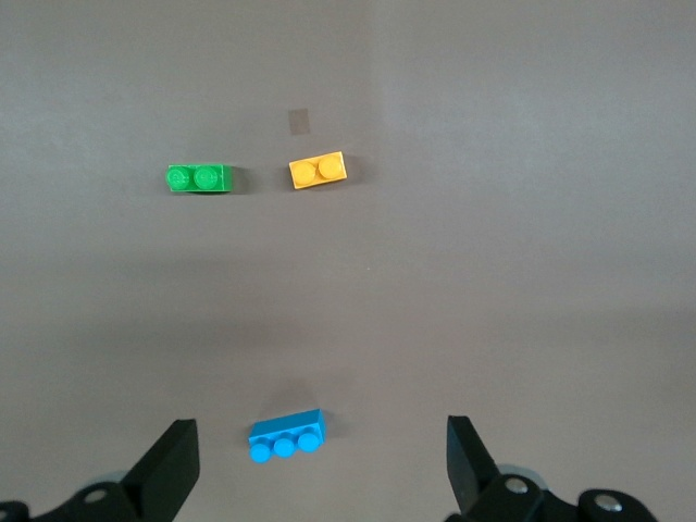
<question>The point at (178, 449) and the point at (298, 464): which of them is farther from the lens? Reply in plain English.</question>
<answer>In terms of distance to the camera, between the point at (178, 449) and the point at (298, 464) the larger belongs to the point at (298, 464).</answer>
<question>In this photo, does the point at (104, 94) lie less than 1 m from the point the shot was taken from? Return a boolean.</question>
<answer>True</answer>
<question>Let me know the depth of the point at (102, 376). Roughly is fine. Reply in plain English.</question>
<answer>Relative to the camera, the point at (102, 376) sits at a depth of 0.57 m.</answer>
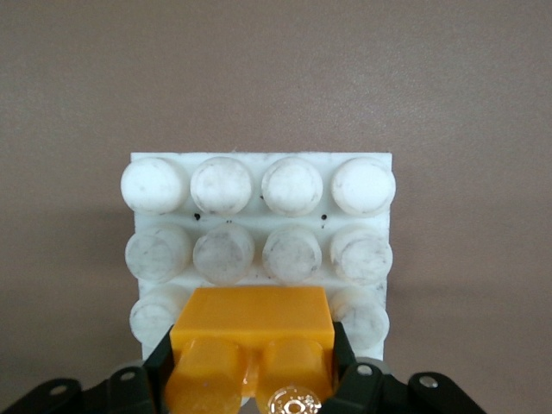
<question>The point at (49, 316) and the point at (136, 314): which of them is farther from the lens? Reply in plain English.</question>
<answer>In terms of distance to the camera, between the point at (49, 316) and the point at (136, 314) the larger belongs to the point at (49, 316).</answer>
<question>In this photo, does the point at (412, 310) lie less than 0.4 m from the point the shot was taken from? Return a boolean.</question>
<answer>True</answer>
<question>Let me know the depth of the point at (290, 205). Roughly is fine. Reply in plain English.</question>
<answer>Relative to the camera, the point at (290, 205) sits at a depth of 0.15 m.</answer>
